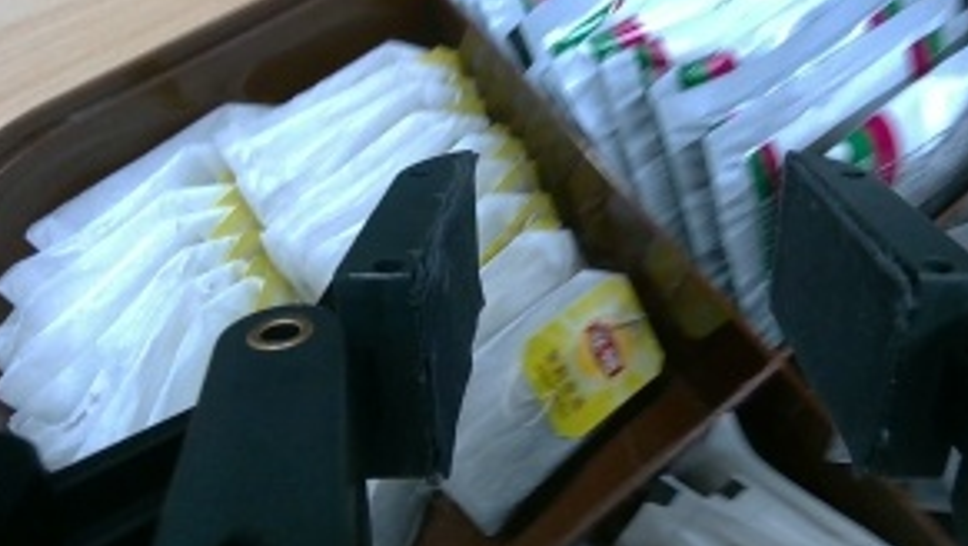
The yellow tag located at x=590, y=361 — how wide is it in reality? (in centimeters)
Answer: 2.9 centimetres.
